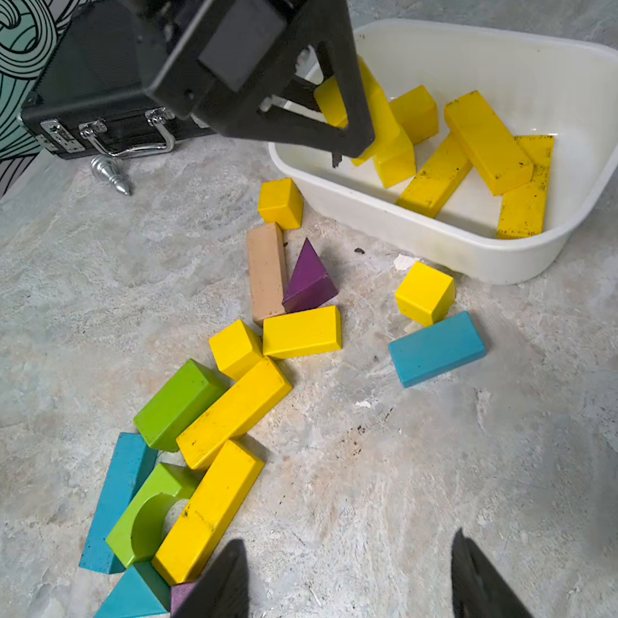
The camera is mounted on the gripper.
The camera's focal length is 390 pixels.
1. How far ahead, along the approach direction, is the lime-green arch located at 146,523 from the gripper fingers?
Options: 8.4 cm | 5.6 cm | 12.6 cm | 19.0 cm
12.6 cm
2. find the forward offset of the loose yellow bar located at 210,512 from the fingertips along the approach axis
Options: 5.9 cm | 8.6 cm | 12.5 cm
12.5 cm
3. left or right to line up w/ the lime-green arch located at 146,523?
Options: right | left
left
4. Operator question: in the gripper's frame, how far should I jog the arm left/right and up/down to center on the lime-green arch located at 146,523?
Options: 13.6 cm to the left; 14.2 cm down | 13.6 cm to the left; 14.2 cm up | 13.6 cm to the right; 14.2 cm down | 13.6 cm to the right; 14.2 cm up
13.6 cm to the left; 14.2 cm down
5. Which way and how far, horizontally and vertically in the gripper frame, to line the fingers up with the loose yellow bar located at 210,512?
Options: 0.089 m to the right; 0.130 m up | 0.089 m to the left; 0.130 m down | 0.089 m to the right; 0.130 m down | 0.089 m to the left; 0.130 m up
0.089 m to the left; 0.130 m down
